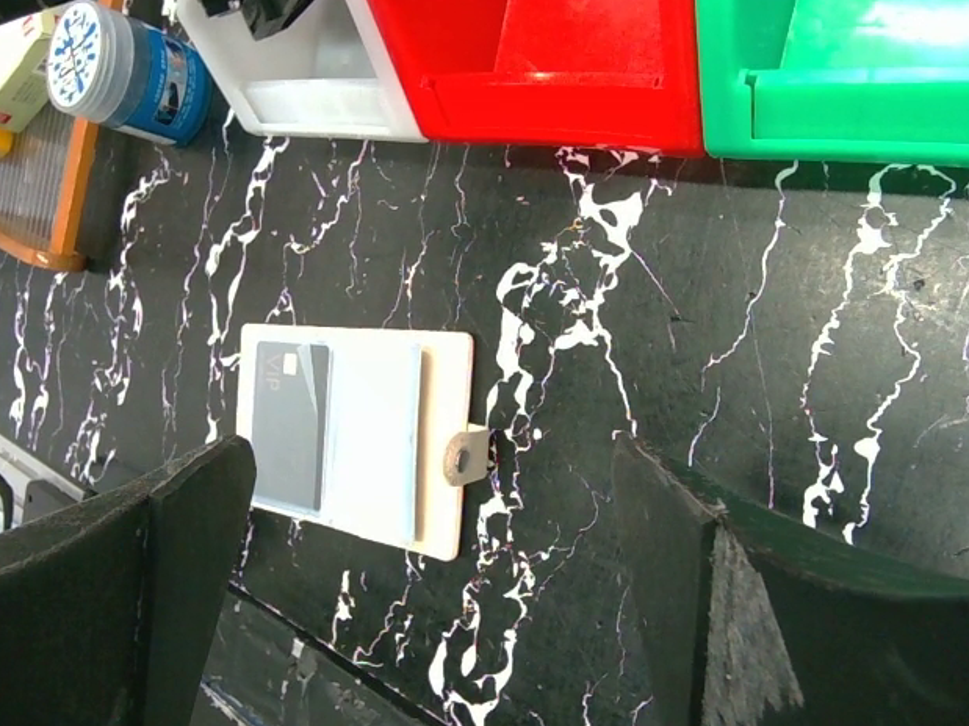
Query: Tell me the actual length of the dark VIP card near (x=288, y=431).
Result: 0.086 meters
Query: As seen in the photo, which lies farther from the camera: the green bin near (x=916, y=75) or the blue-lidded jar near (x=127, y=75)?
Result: The blue-lidded jar
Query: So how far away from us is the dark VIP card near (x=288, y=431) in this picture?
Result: 0.362 meters
